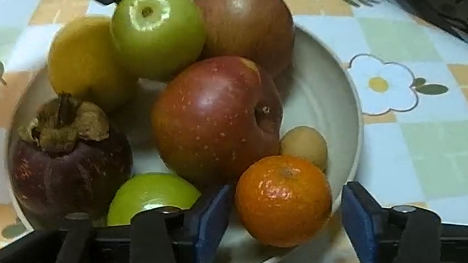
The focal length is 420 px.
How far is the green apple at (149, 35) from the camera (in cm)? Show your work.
Actual size ≈ 4.3 cm
Edges: (120, 56), (195, 4)
Apparent size = √((195 − 120)² + (56 − 4)²) = 91 px
Distance = focal length × actual size ÷ apparent size = 420 × 4.3 ÷ 91 = 19.8 cm
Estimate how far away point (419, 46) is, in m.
0.297
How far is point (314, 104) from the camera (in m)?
0.238
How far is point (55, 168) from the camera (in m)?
0.150
